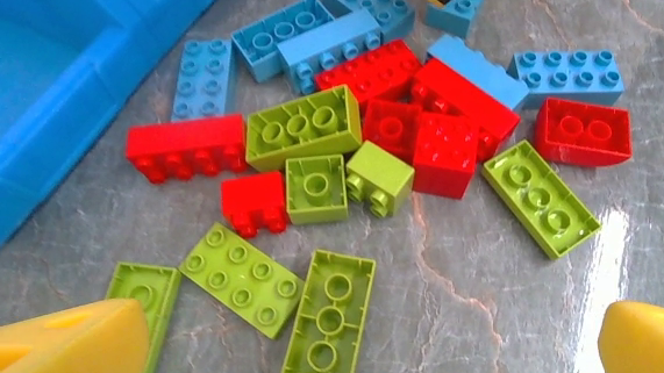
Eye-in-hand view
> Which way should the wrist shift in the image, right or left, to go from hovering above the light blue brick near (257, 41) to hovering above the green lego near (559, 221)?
right
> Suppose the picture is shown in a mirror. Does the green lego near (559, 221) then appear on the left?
yes
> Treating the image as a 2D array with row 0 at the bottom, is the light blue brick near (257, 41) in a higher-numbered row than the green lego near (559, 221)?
yes
